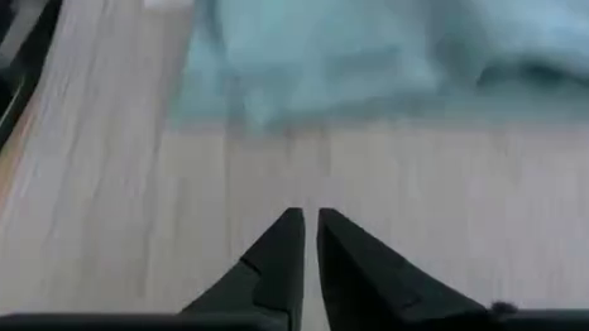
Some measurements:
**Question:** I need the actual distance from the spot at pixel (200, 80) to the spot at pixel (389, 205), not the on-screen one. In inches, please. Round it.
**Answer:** ~5 in

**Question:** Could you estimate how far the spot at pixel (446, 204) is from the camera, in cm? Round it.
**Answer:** ~19 cm

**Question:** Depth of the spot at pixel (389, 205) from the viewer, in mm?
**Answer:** ~191 mm

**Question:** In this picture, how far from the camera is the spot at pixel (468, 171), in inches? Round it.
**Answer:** ~8 in

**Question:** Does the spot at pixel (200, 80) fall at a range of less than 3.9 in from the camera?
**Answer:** nope

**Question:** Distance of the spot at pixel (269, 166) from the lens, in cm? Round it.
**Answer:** ~20 cm

